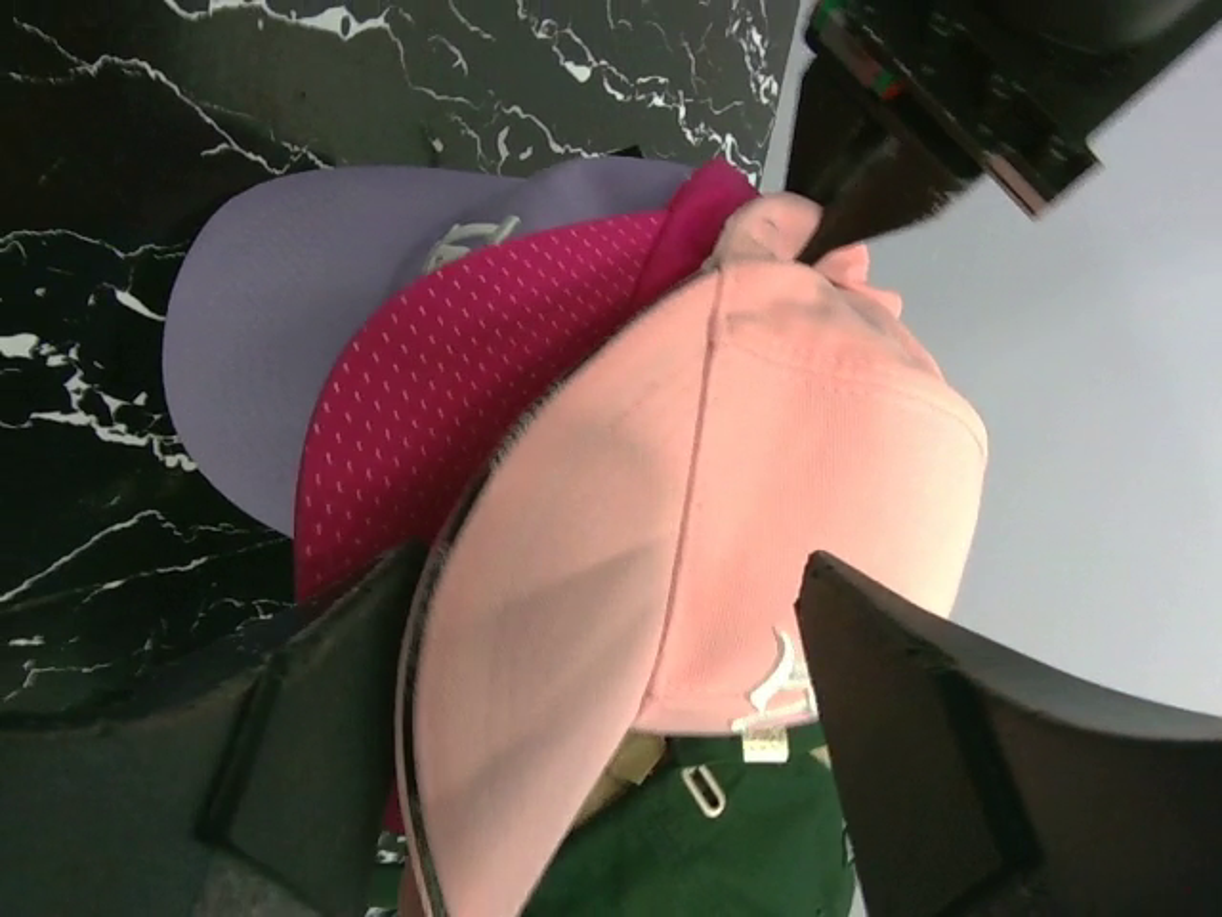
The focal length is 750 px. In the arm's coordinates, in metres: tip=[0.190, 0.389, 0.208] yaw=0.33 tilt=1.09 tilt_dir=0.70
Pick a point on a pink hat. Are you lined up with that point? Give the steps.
Pink hat: at (766, 421)
Where the gripper would land, going straight down: (594, 558)
Error right in the picture ≈ 0.057 m
Error up in the picture ≈ 0.009 m
Picture right, in the arm's axes = (cos(yaw), sin(yaw)) = (cos(0.33), sin(0.33)) = (0.946, 0.324)
Picture up, in the arm's axes = (-sin(yaw), cos(yaw)) = (-0.324, 0.946)
Move = error right · picture right + error up · picture up = 0.057 · (0.946, 0.324) + 0.009 · (-0.324, 0.946) = (0.051, 0.027) m
Target = tip + move = (0.190, 0.389) + (0.051, 0.027) = (0.241, 0.416) m
Distance to move = √(0.051² + 0.027²) = 0.058 m
Lined up (within 0.02 m)? 0.058 ≥ 0.02, so no
